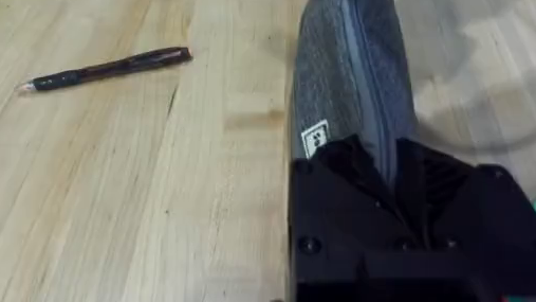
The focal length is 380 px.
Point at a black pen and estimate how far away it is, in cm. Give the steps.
Location: (159, 58)
Opposite edges: (17, 89), (190, 52)
Size in pixels = sqrt((190 - 17)^2 + (89 - 52)^2) = 177 px
Physical size: about 14.8 cm
Distance from the camera = focal length * physical size / size in pixels = 380 * 14.8 / 177 = 31.8 cm
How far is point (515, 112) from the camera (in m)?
0.291
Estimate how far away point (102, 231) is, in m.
0.248
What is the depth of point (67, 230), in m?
0.250
